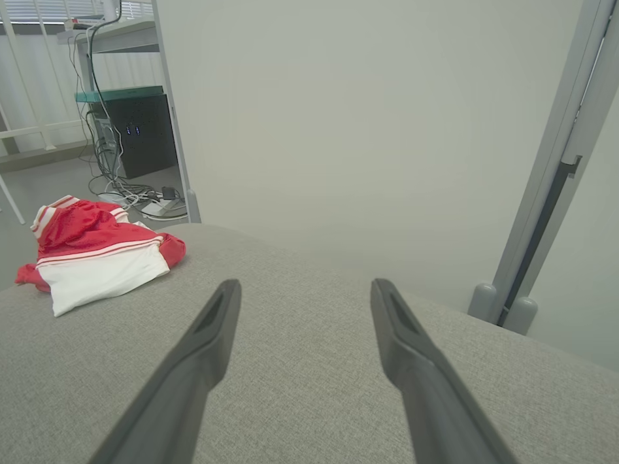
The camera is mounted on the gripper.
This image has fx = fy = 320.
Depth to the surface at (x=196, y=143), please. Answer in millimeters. 1033 mm
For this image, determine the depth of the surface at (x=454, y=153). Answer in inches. 23.7 in
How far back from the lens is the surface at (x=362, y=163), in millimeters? 719 mm
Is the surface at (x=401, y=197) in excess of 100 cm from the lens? no
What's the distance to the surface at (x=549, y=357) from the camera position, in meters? 0.327 m
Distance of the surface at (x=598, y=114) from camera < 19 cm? no
